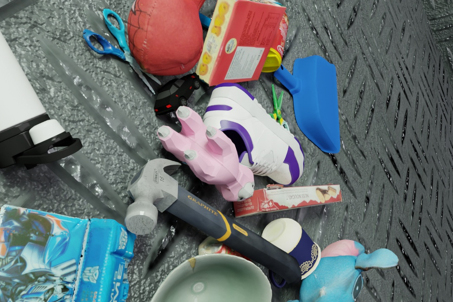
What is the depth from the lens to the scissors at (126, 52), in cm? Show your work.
Edge pixels: (87, 29), (155, 94)
Physical size parallel to the image plane ≈ 12.8 cm
Apparent size = √((155 - 87)² + (94 - 29)²) = 94 px
Focal length ≈ 380 px
Depth = focal length · physical size / apparent size = 380 · 12.8 / 94 = 51.7 cm
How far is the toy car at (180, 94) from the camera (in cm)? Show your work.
Edge pixels: (154, 104), (201, 83)
Physical size parallel to the image plane ≈ 7.6 cm
Apparent size = √((201 - 154)² + (104 - 83)²) = 51 px
Depth = focal length · physical size / apparent size = 380 · 7.6 / 51 = 56.6 cm
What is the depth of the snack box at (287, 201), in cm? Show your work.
Edge pixels: (233, 204), (340, 188)
Physical size parallel to the image plane ≈ 20.7 cm
Apparent size = √((340 - 233)² + (204 - 188)²) = 108 px
Depth = focal length · physical size / apparent size = 380 · 20.7 / 108 = 72.8 cm
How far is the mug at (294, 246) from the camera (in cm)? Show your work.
Edge pixels: (288, 218), (301, 279)
Physical size parallel to the image plane ≈ 10.9 cm
Apparent size = √((301 - 288)² + (279 - 218)²) = 62 px
Depth = focal length · physical size / apparent size = 380 · 10.9 / 62 = 66.8 cm
